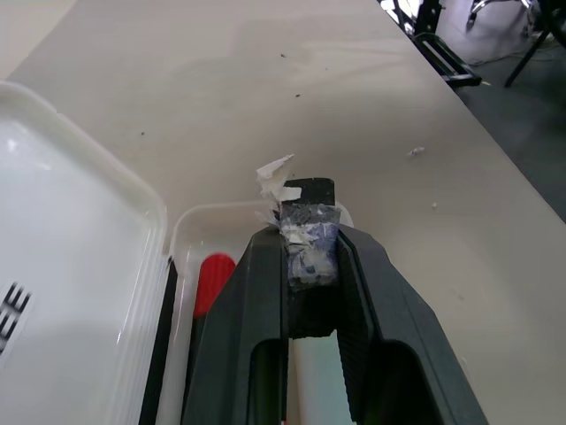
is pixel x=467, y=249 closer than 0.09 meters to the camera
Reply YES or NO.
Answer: NO
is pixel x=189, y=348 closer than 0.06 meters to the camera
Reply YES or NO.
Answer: NO
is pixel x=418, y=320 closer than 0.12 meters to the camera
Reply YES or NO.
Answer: YES
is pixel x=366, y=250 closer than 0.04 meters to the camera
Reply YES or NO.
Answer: NO
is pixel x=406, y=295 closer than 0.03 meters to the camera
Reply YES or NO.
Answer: NO
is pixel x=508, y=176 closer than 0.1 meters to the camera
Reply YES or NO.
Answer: NO
